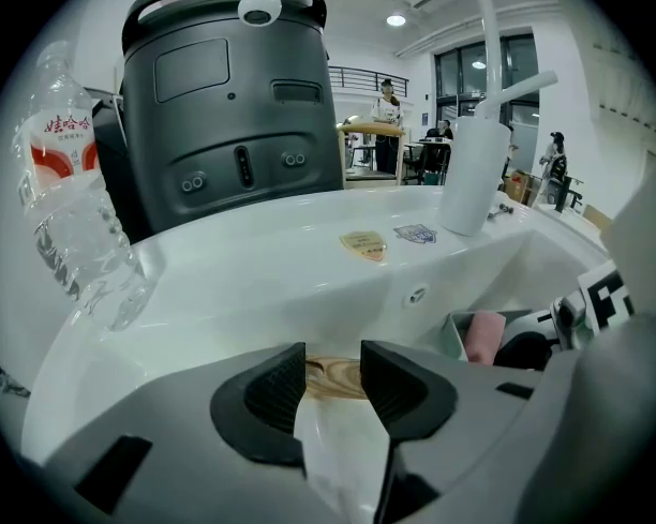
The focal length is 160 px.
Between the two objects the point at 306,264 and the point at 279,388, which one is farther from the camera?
the point at 306,264

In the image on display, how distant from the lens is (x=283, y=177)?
36.2 centimetres

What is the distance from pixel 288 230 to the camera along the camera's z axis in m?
0.153

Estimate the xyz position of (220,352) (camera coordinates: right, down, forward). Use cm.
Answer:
(-8.6, 7.1, 10.5)

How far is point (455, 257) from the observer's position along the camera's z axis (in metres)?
0.119

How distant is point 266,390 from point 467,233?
0.210 meters

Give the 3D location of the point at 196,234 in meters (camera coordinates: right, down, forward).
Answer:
(-0.133, -0.028, 0.137)

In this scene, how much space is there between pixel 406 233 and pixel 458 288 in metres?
0.085

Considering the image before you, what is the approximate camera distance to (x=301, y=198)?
15.6cm

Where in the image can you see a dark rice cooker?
(229,107)

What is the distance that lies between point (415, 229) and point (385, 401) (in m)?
0.146

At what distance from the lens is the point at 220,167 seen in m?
0.287

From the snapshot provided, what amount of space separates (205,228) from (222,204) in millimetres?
245

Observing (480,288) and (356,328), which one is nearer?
(356,328)

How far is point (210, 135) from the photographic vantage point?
9.55 inches

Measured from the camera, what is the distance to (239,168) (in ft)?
1.007

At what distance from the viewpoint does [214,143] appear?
255mm

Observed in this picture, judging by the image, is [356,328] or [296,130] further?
[296,130]
